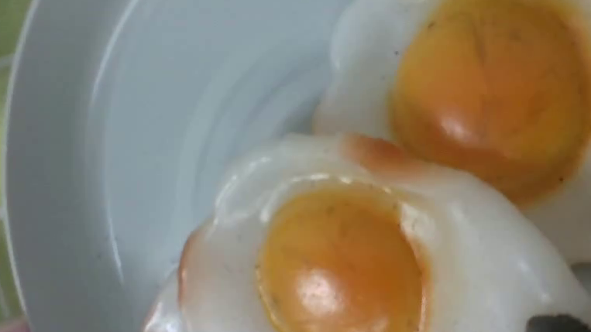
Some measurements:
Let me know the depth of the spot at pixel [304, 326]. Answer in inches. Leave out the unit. 5.1
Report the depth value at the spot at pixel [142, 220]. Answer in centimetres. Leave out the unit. 17.9
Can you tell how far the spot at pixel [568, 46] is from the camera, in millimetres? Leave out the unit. 124
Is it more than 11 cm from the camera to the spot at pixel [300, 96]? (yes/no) Yes
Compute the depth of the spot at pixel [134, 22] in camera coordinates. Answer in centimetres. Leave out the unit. 16.7
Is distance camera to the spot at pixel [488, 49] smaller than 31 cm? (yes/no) Yes
